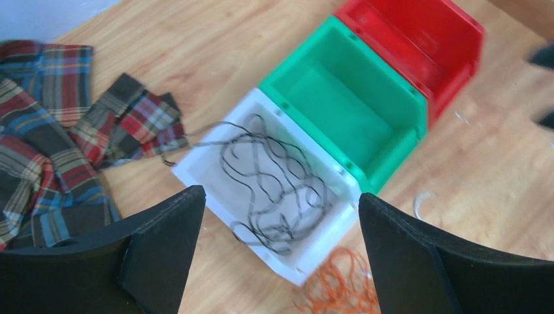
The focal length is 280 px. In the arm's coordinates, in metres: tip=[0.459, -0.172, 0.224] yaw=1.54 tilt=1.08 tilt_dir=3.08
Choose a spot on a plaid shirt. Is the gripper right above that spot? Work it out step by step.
Plaid shirt: pixel (68, 137)
Spot straight below the gripper: (271, 207)
Offset right in the image ≈ -0.239 m
Offset up in the image ≈ 0.074 m
Image right, in the arm's axes = (cos(yaw), sin(yaw)) = (cos(1.54), sin(1.54)) = (0.031, 1.000)
Image up, in the arm's axes = (-sin(yaw), cos(yaw)) = (-1.000, 0.031)
Move = offset right × image right + offset up × image up = -0.239 × (0.031, 1.000) + 0.074 × (-1.000, 0.031) = (-0.081, -0.237) m
Target = tip + move = (0.459, -0.172) + (-0.081, -0.237) = (0.378, -0.409) m
Length of the move = √((-0.081)² + (-0.237)²) = 0.250 m
Lined up (within 0.02 m)? 0.250 ≥ 0.02, so no
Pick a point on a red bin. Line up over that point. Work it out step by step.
Red bin: pixel (424, 35)
Spot straight below the gripper: (271, 207)
Offset right in the image ≈ 0.201 m
Offset up in the image ≈ 0.233 m
Image right, in the arm's axes = (cos(yaw), sin(yaw)) = (cos(1.54), sin(1.54)) = (0.031, 1.000)
Image up, in the arm's axes = (-sin(yaw), cos(yaw)) = (-1.000, 0.031)
Move = offset right × image right + offset up × image up = 0.201 × (0.031, 1.000) + 0.233 × (-1.000, 0.031) = (-0.227, 0.208) m
Target = tip + move = (0.459, -0.172) + (-0.227, 0.208) = (0.232, 0.036) m
Length of the move = √((-0.227)² + 0.208²) = 0.308 m
Already lined up (within 0.02 m)? 0.308 ≥ 0.02, so no
